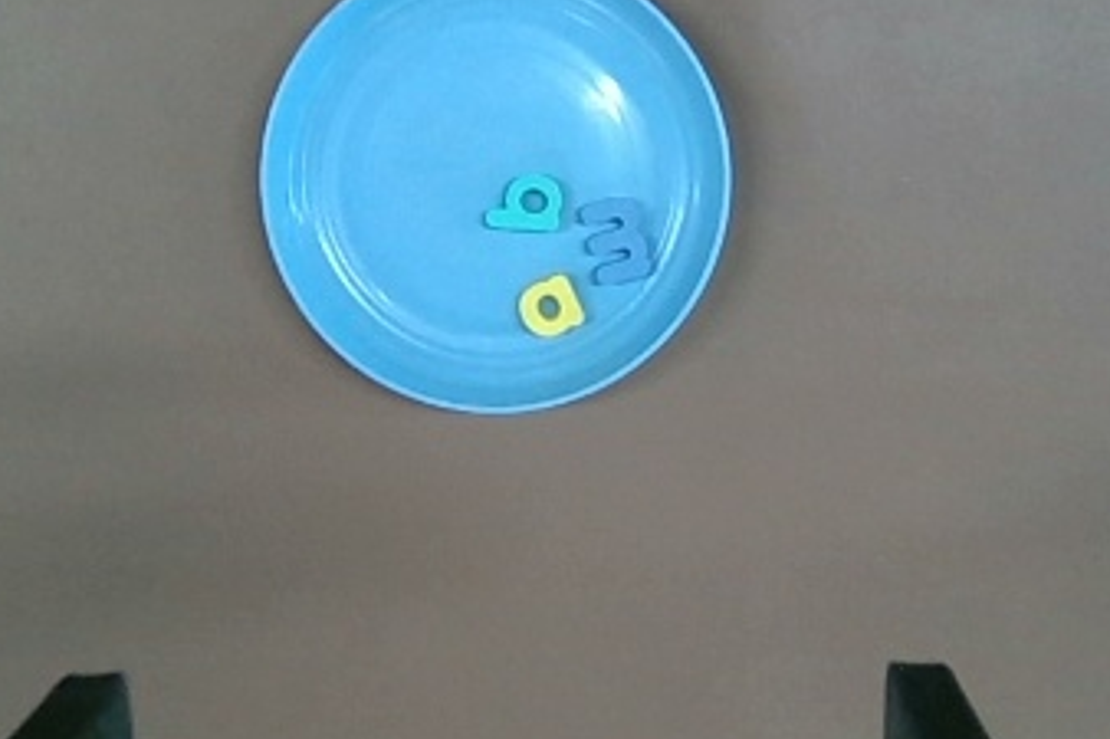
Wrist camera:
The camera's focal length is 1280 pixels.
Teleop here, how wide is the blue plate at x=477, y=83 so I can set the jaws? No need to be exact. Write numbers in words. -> twenty centimetres
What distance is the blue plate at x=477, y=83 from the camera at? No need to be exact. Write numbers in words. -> fifty-five centimetres
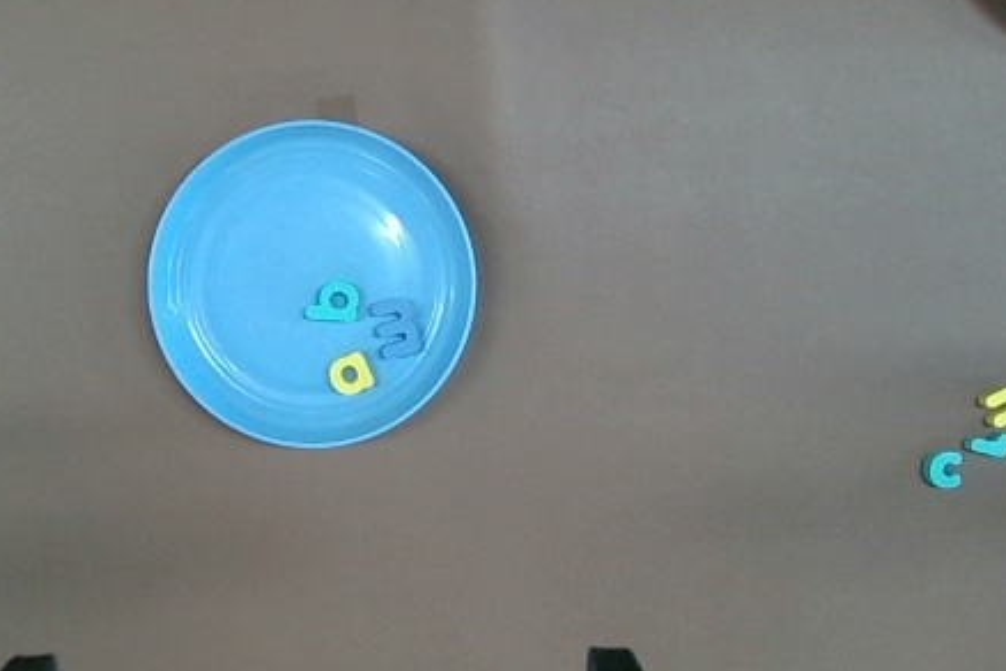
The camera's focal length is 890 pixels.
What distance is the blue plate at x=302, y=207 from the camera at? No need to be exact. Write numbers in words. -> fifty-five centimetres
